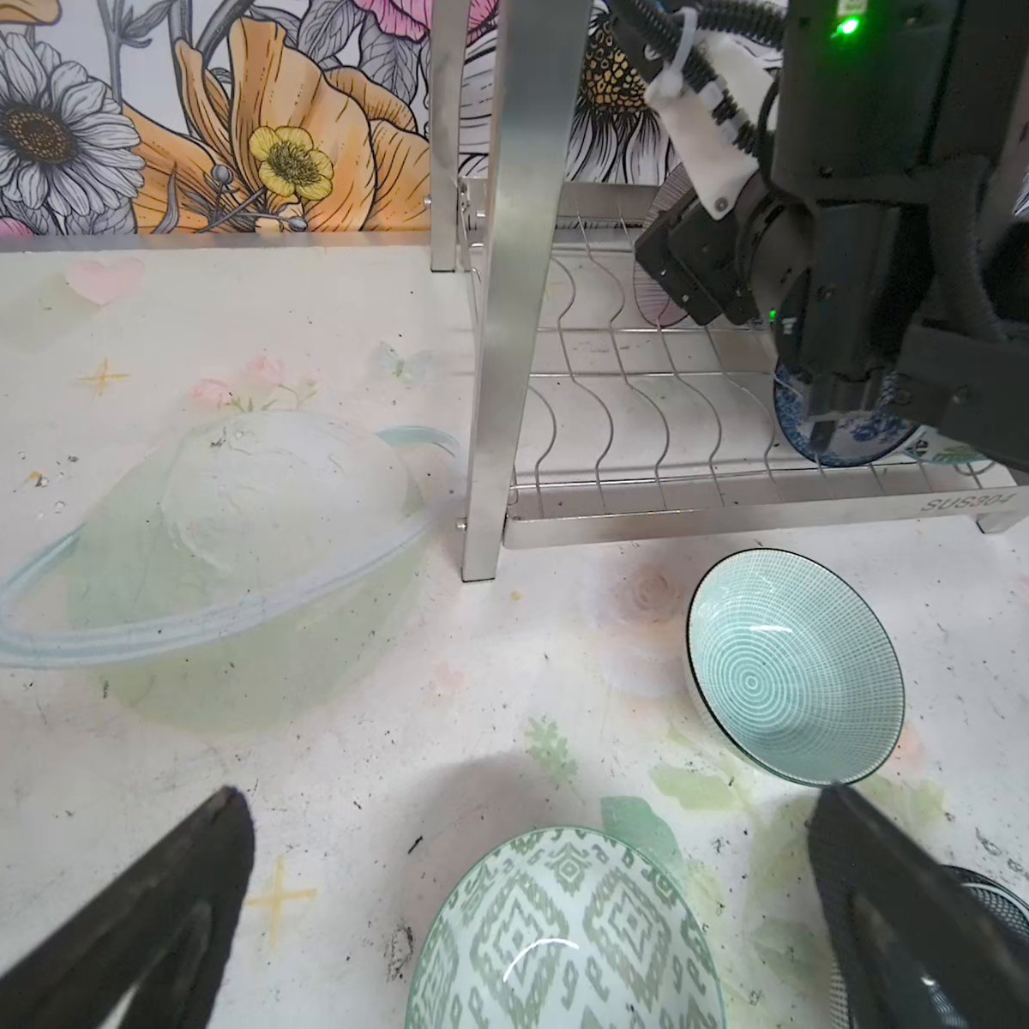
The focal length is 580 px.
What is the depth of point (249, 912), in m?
0.258
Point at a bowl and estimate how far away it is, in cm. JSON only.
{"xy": [793, 666], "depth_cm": 33.6}
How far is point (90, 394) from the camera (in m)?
0.380
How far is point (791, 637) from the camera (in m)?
0.340
